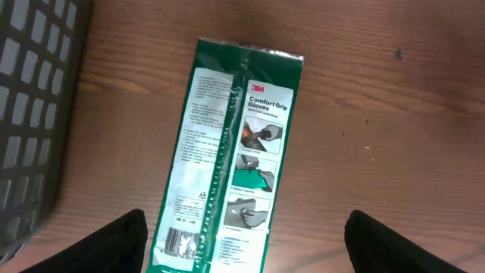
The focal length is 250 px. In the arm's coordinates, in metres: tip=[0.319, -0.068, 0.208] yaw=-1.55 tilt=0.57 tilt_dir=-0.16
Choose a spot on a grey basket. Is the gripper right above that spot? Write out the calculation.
Grey basket: at (42, 23)
Where the gripper would land: (223, 181)
Offset right in the image: about -0.165 m
Offset up in the image: about 0.144 m
Image right, in the arm's axes = (cos(yaw), sin(yaw)) = (cos(-1.55), sin(-1.55)) = (0.021, -1.000)
Image up, in the arm's axes = (-sin(yaw), cos(yaw)) = (1.000, 0.021)
Move = offset right * image right + offset up * image up = -0.165 * (0.021, -1.000) + 0.144 * (1.000, 0.021) = (0.141, 0.168) m
New position = tip + move = (0.319, -0.068) + (0.141, 0.168) = (0.460, 0.100) m
Distance to move = sqrt(0.141^2 + 0.168^2) = 0.219 m
Lined up (within 0.02 m)? 0.219 >= 0.02, so no
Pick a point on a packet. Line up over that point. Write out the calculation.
Packet: at (211, 238)
Where the gripper would land: (223, 181)
Offset right in the image: about -0.014 m
Offset up in the image: about -0.070 m
Image right, in the arm's axes = (cos(yaw), sin(yaw)) = (cos(-1.55), sin(-1.55)) = (0.021, -1.000)
Image up, in the arm's axes = (-sin(yaw), cos(yaw)) = (1.000, 0.021)
Move = offset right * image right + offset up * image up = -0.014 * (0.021, -1.000) + (-0.070) * (1.000, 0.021) = (-0.070, 0.013) m
New position = tip + move = (0.319, -0.068) + (-0.070, 0.013) = (0.249, -0.055) m
Distance to move = sqrt((-0.070)^2 + 0.013^2) = 0.071 m
Lined up before moving (within 0.02 m)? 0.071 >= 0.02, so no
